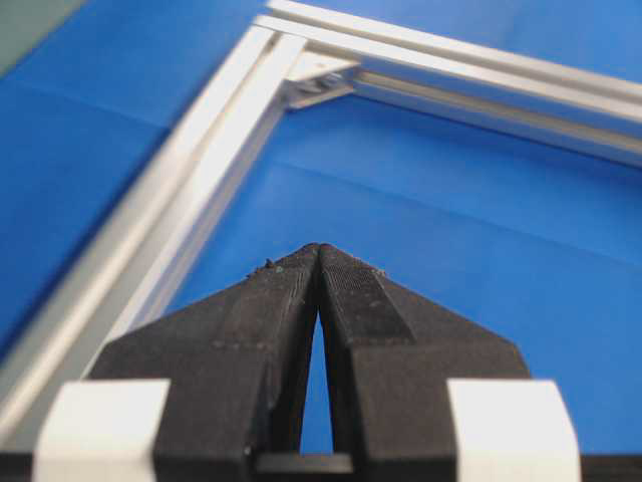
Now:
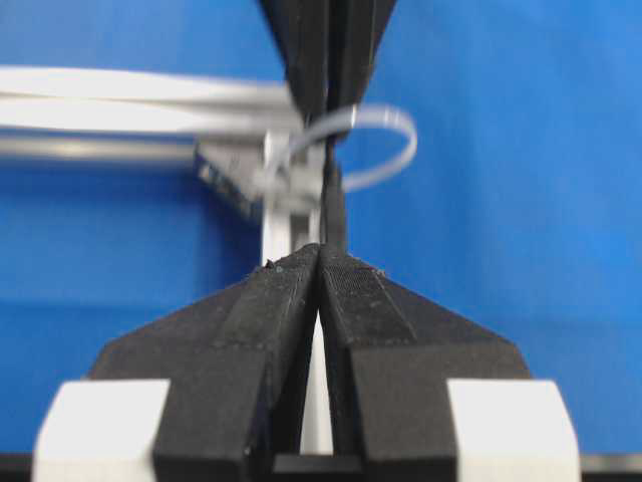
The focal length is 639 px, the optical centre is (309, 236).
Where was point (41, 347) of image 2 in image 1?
[552, 273]
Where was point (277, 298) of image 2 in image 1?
on the gripper
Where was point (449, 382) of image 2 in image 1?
on the gripper
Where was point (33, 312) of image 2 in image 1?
[542, 244]
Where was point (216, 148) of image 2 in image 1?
out of view
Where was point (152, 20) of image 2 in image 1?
[616, 42]
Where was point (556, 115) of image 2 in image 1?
out of view
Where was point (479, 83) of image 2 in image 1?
out of view
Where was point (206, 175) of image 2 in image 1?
out of view
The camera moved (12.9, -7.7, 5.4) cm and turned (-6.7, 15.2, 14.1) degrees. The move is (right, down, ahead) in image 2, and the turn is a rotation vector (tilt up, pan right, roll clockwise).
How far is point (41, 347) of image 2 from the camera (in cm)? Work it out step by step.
In image 1: (552, 273)
Lens distortion: small
With the camera's turn undone = (552, 273) rotated by (6.7, -15.2, -14.1) degrees = (367, 162)
Disparity in x = 367 - 41 = 326 px
Pixels from centre = 367 - 309 = 58 px
Depth = (focal length × move right - pixels from centre × move ahead) / disparity = (639 × 12.9 - 58 × 5.4) / 326 = (8243.1 - 313.2) / 326 = 7929.9 / 326 = 24.3 cm
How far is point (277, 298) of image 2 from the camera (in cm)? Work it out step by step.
In image 1: it moves with the camera, so can't triangulate
Depth ≈ 10.2 cm
